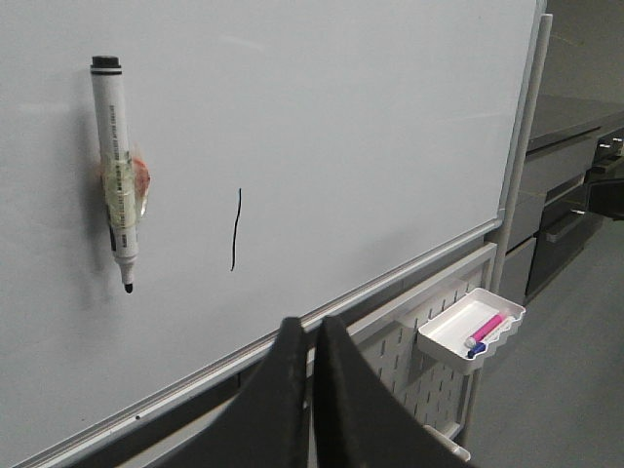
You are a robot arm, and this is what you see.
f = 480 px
**Estimate the physical length of the white marker located at 118,175 from the picture.**
5.3 inches

**Which of the whiteboard located at 356,119 and the pink marker located at 499,317 is the camera farther from?**
The pink marker

